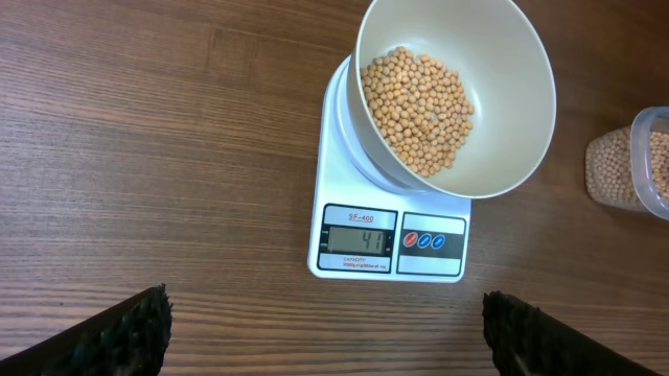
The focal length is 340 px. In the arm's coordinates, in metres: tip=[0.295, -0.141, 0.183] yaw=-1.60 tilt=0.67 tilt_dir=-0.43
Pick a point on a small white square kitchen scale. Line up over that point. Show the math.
Small white square kitchen scale: at (389, 228)
Where the gripper would land: (265, 263)
Gap right in the picture ≈ 0.103 m
Gap up in the picture ≈ 0.030 m
Picture right, in the arm's axes = (cos(yaw), sin(yaw)) = (cos(-1.60), sin(-1.60)) = (-0.029, -1.000)
Picture up, in the arm's axes = (-sin(yaw), cos(yaw)) = (1.000, -0.029)
Move = gap right · picture right + gap up · picture up = 0.103 · (-0.029, -1.000) + 0.030 · (1.000, -0.029) = (0.027, -0.104) m
Goal = tip + move = (0.295, -0.141) + (0.027, -0.104) = (0.322, -0.245) m
Length of the move = √(0.027² + (-0.104)²) = 0.107 m
Lined up to begin with (within 0.02 m)? 0.107 ≥ 0.02, so no
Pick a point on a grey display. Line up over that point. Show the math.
Grey display: at (356, 240)
Where the gripper would land: (265, 263)
Gap right in the picture ≈ 0.073 m
Gap up in the picture ≈ 0.019 m
Picture right, in the arm's axes = (cos(yaw), sin(yaw)) = (cos(-1.60), sin(-1.60)) = (-0.029, -1.000)
Picture up, in the arm's axes = (-sin(yaw), cos(yaw)) = (1.000, -0.029)
Move = gap right · picture right + gap up · picture up = 0.073 · (-0.029, -1.000) + 0.019 · (1.000, -0.029) = (0.017, -0.074) m
Goal = tip + move = (0.295, -0.141) + (0.017, -0.074) = (0.312, -0.215) m
Length of the move = √(0.017² + (-0.074)²) = 0.076 m
Lined up to begin with (within 0.02 m)? 0.076 ≥ 0.02, so no
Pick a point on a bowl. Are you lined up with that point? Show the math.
Bowl: at (477, 34)
Where the gripper would land: (265, 263)
Gap right in the picture ≈ 0.161 m
Gap up in the picture ≈ 0.193 m
Picture right, in the arm's axes = (cos(yaw), sin(yaw)) = (cos(-1.60), sin(-1.60)) = (-0.029, -1.000)
Picture up, in the arm's axes = (-sin(yaw), cos(yaw)) = (1.000, -0.029)
Move = gap right · picture right + gap up · picture up = 0.161 · (-0.029, -1.000) + 0.193 · (1.000, -0.029) = (0.188, -0.167) m
Goal = tip + move = (0.295, -0.141) + (0.188, -0.167) = (0.483, -0.308) m
Length of the move = √(0.188² + (-0.167)²) = 0.251 m
Lined up (within 0.02 m)? 0.251 ≥ 0.02, so no
